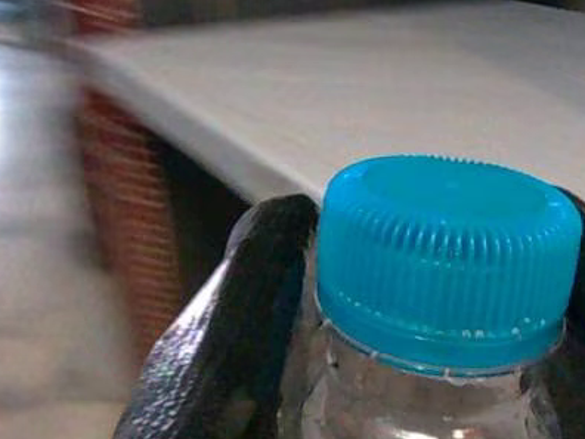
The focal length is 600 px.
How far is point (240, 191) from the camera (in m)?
0.425
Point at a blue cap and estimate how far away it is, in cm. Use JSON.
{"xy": [449, 250], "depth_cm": 6.1}
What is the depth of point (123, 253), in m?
0.891
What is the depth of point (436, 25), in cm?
81.7
